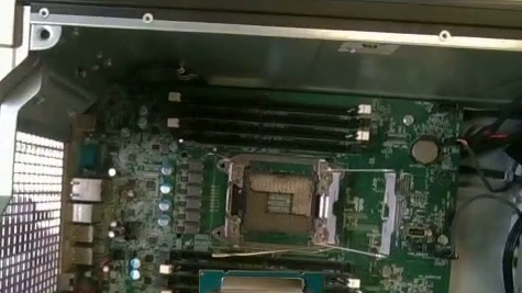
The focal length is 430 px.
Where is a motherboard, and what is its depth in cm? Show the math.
Position in the image: (201, 177)
Endpoints: (73, 223), (451, 232)
Size in the image = √((451 - 73)² + (232 - 223)²) = 378 px
Physical size ≈ 30.4 cm
Distance from the camera = focal length · physical size / size in the image = 430 · 30.4 / 378 = 34.6 cm
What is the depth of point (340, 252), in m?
0.354
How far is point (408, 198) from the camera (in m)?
0.351
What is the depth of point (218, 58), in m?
0.285
